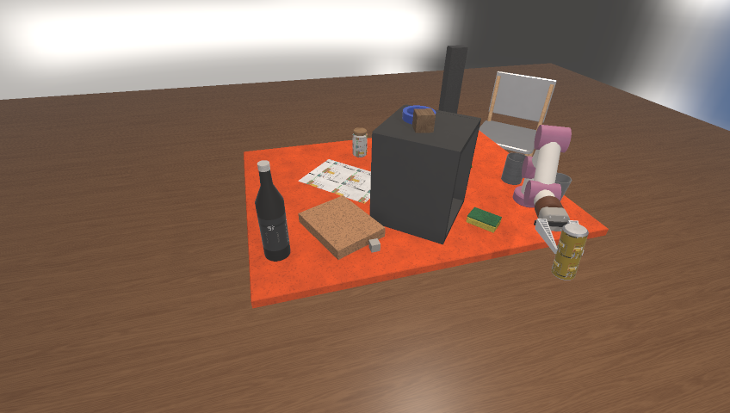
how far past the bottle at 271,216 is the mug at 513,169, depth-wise 0.42 m
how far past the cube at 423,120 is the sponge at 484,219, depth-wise 0.17 m
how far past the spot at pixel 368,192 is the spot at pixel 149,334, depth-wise 0.48 m
